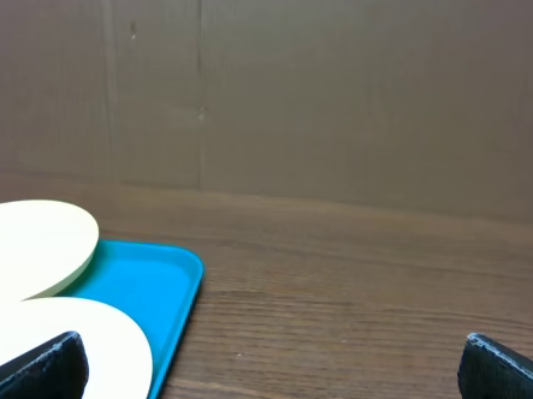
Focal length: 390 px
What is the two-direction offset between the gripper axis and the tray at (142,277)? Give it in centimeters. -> Move 13.8 cm left and 16.4 cm down.
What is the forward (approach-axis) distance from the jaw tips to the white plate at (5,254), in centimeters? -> The white plate at (5,254): 28.7 cm.
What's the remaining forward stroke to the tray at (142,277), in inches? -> 10.8 in ahead.
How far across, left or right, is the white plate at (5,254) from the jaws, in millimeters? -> Best guess: 289 mm left.
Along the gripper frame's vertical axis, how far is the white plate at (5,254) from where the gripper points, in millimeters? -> It's 145 mm down in the gripper's frame.
